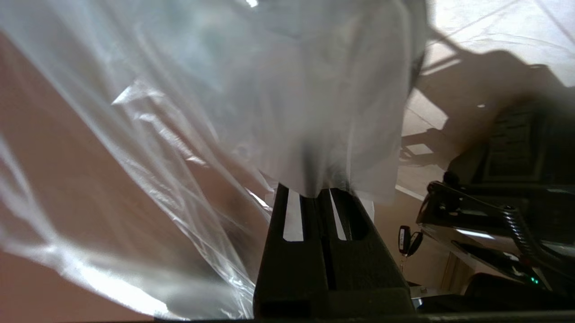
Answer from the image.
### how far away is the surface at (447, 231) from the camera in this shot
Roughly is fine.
about 51 centimeters

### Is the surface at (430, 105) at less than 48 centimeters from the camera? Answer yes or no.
no

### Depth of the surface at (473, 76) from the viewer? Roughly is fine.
about 49 centimeters

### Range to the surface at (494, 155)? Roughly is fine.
about 47 centimeters

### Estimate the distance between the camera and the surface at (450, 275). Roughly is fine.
about 113 centimeters

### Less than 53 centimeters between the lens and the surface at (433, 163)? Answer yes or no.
no

